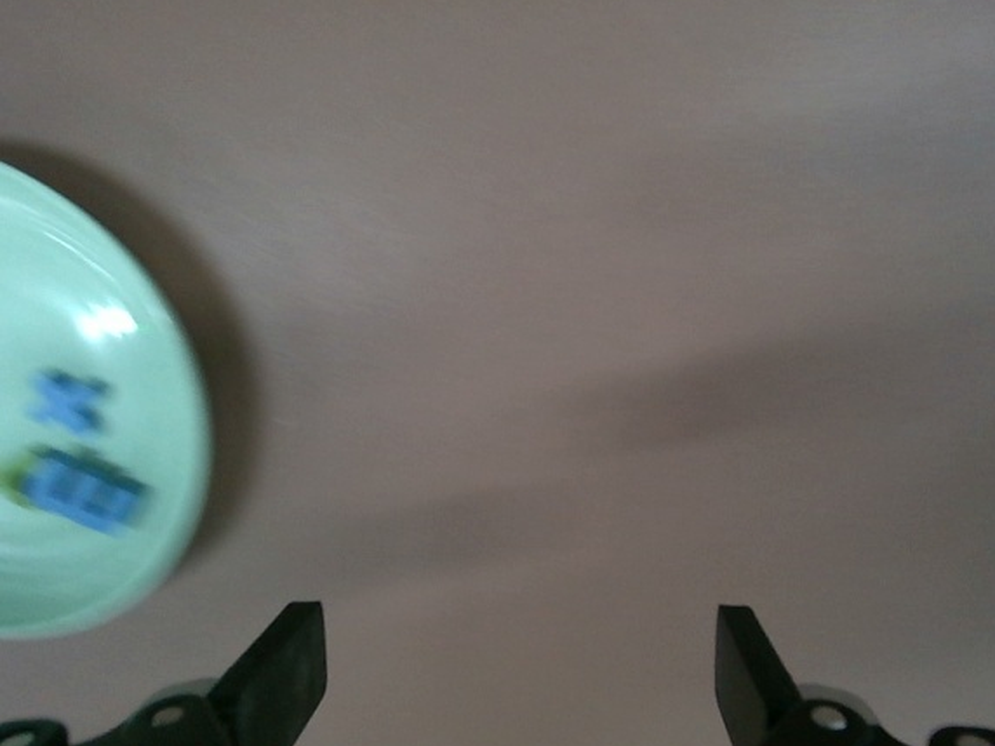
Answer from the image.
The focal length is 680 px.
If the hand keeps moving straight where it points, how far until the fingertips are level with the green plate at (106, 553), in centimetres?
12.2 centimetres
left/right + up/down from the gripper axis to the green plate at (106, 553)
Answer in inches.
Left: 7.3 inches, then down: 0.8 inches
